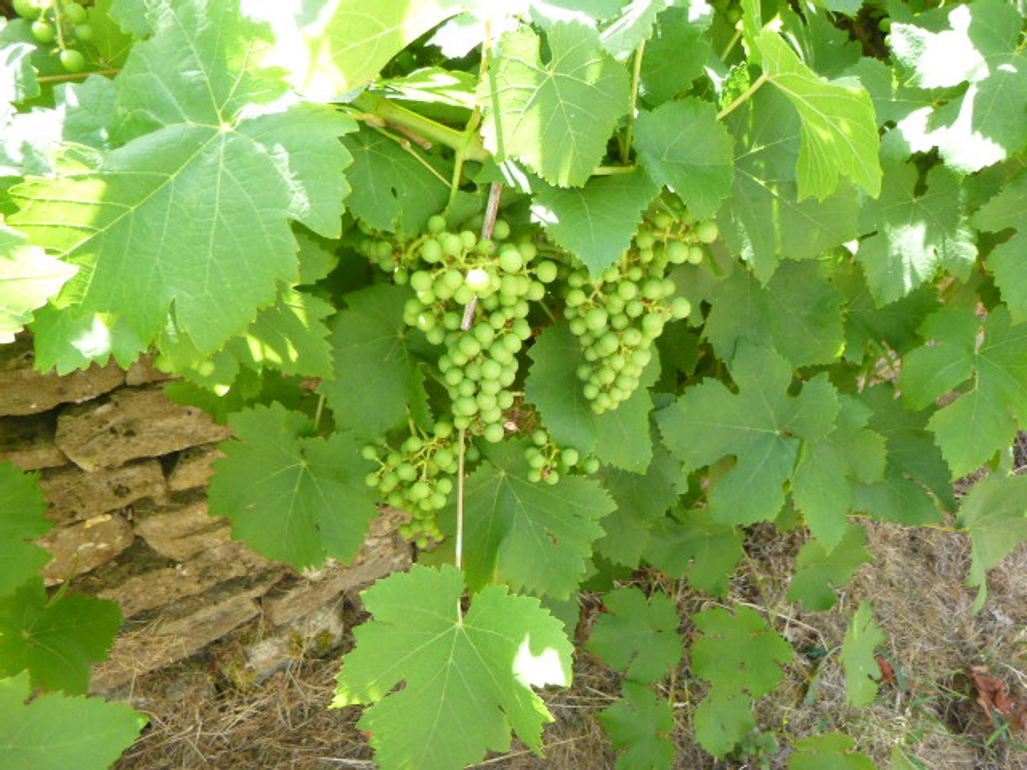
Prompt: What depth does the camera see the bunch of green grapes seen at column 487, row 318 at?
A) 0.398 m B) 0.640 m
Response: B)

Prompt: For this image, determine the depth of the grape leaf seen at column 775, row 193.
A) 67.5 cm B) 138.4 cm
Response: A)

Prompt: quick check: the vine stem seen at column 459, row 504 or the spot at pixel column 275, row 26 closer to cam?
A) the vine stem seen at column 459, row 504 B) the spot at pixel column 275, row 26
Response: B)

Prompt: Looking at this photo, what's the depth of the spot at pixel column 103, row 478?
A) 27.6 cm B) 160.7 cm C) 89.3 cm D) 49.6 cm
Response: C)

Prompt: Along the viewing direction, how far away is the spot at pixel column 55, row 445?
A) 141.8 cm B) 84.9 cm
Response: B)

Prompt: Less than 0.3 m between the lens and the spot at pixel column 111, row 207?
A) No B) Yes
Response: A)

